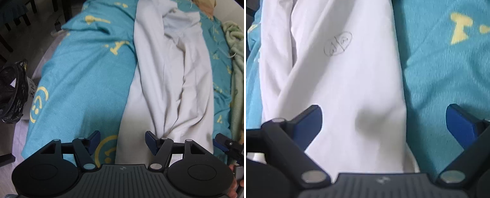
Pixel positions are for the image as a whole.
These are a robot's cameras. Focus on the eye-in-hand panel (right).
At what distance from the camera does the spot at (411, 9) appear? 0.197m
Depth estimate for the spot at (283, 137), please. 0.083m
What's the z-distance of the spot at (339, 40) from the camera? 0.218m
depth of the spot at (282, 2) 0.337m
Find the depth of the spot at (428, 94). 0.173m
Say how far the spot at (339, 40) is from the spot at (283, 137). 0.152m
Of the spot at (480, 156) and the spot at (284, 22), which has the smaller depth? the spot at (480, 156)
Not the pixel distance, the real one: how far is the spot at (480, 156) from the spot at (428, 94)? 0.107m
